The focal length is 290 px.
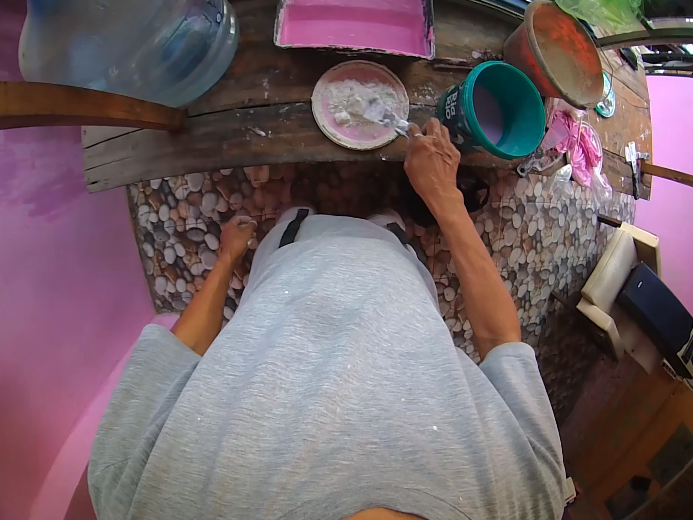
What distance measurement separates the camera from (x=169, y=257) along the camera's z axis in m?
1.287

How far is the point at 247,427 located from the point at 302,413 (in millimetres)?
38

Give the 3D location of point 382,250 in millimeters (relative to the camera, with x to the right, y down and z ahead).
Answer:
(45, -11, 347)

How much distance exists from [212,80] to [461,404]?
59.6cm

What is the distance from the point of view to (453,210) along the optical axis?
1.166 ft

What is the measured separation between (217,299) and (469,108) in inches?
19.32

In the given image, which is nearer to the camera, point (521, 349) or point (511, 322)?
point (521, 349)

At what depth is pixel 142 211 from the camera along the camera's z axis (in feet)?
3.910

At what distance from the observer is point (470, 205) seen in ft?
3.689

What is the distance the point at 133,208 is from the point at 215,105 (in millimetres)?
1114

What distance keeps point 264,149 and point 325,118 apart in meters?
0.131

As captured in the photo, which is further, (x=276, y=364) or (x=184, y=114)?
(x=184, y=114)

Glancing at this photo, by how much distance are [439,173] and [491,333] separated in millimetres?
226

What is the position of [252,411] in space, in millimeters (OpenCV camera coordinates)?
(-61, 99, 159)

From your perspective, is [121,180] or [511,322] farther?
[121,180]

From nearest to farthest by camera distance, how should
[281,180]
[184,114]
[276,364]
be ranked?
[276,364], [184,114], [281,180]

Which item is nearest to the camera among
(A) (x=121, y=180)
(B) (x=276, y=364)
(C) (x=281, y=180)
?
(B) (x=276, y=364)

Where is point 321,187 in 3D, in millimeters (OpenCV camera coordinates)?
(-113, -327, 1259)

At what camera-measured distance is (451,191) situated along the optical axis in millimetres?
360

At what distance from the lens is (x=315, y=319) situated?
24.3cm

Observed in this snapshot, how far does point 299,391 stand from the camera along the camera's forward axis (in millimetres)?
186

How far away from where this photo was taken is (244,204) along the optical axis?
1226 millimetres

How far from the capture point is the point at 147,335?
0.776 feet
